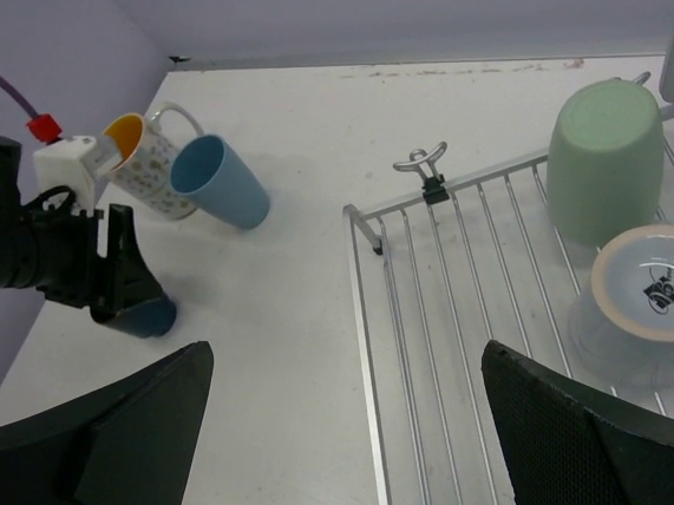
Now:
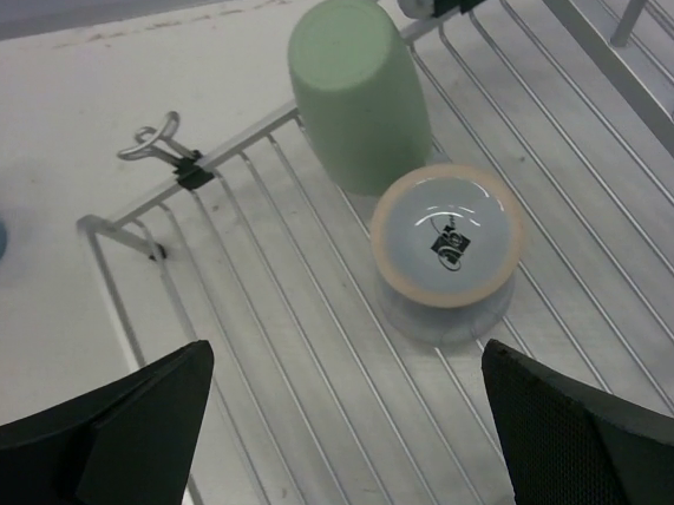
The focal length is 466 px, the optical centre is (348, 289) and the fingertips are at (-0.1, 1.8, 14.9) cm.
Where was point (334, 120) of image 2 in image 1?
[581, 174]
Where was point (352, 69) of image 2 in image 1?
[612, 137]
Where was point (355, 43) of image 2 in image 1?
[620, 117]
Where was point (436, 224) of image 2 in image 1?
[653, 273]
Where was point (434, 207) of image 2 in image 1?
[658, 258]
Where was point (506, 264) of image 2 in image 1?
out of view
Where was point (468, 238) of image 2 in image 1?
out of view
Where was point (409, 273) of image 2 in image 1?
[619, 303]
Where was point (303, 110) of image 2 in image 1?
[554, 161]
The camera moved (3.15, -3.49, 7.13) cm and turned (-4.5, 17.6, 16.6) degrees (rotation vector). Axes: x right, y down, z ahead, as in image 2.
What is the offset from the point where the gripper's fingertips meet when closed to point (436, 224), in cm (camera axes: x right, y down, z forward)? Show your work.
In image 1: (653, 273)
Lens distortion: small
Corrected for the turn = (653, 273) rotated by (4.5, -17.6, -16.6) degrees = (463, 183)
Parallax in y = 183 - 224 = -41 px
Pixels from centre = 183 - 289 = -106 px
Depth = (focal length · move down - pixels from centre · move ahead) / parallax = (466 · (-3.49) - (-106) · 7.13) / (-41) = (-1626.34 - (-755.78)) / (-41) = -870.56 / (-41) = 21.2 cm
Right of the camera = (x - centre x) · depth / focal length = (436 - 348) · 21.2 / 466 = 4.0 cm
Down from the camera = (y - centre y) · depth / focal length = (224 - 289) · 21.2 / 466 = -3.0 cm
From the fingertips = (right, down, depth) - fingertips = (4.0, -3.0, 21.2) - (-0.1, 1.8, 14.9) = (4.1, -4.8, 6.3) cm
Between the fingers? no
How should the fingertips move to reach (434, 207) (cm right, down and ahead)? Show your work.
In image 1: (658, 258)
Lens distortion: small
Corrected for the turn = (658, 258) rotated by (4.5, -17.6, -16.6) degrees = (463, 169)
Parallax in y = 169 - 207 = -38 px
Pixels from centre = 169 - 289 = -120 px
Depth = (focal length · move down - pixels from centre · move ahead) / parallax = (466 · (-3.49) - (-120) · 7.13) / (-38) = (-1626.34 - (-855.6)) / (-38) = -770.74 / (-38) = 20.3 cm
Right of the camera = (x - centre x) · depth / focal length = (434 - 348) · 20.3 / 466 = 3.7 cm
Down from the camera = (y - centre y) · depth / focal length = (207 - 289) · 20.3 / 466 = -3.6 cm
From the fingertips = (right, down, depth) - fingertips = (3.7, -3.6, 20.3) - (-0.1, 1.8, 14.9) = (3.8, -5.4, 5.4) cm
Between the fingers? no
